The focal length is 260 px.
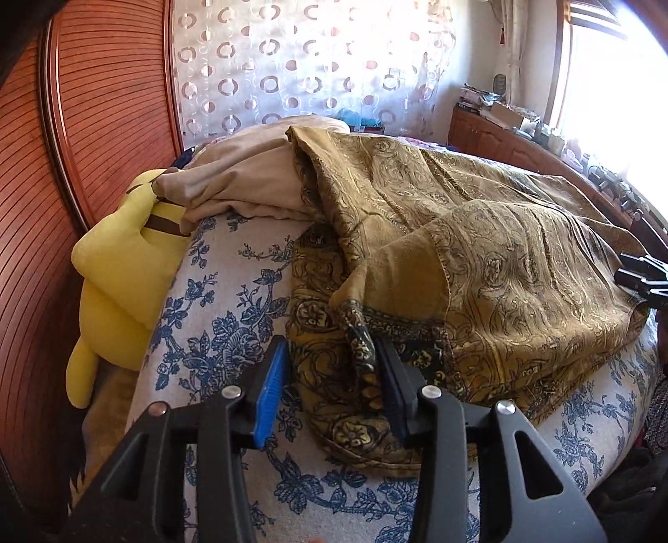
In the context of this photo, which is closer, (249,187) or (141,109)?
(249,187)

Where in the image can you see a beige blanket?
(251, 184)

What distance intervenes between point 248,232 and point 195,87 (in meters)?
2.02

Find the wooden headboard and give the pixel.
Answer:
(105,105)

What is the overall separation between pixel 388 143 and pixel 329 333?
0.22 m

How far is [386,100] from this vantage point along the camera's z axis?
164.2 cm

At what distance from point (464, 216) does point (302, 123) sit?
9.94 inches

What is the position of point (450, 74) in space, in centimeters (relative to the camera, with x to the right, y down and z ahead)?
(98.5, -168.8, 146.6)

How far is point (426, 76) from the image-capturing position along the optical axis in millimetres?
1468

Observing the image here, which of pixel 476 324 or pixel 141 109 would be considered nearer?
pixel 476 324

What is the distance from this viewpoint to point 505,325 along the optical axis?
0.343 ft

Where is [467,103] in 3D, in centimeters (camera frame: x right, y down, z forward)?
(113.8, -146.4, 156.6)

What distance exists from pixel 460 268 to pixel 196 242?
18.1 centimetres

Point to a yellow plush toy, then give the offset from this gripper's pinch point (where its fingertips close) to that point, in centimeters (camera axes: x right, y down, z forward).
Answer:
(121, 267), offset (-25.2, -4.6, 10.0)

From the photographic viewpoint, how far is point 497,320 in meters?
0.11

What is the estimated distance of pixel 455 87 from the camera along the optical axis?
155.9 centimetres

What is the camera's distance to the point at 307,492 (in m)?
0.08

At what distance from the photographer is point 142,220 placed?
29.4cm

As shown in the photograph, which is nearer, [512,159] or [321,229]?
[321,229]

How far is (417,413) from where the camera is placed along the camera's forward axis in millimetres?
67
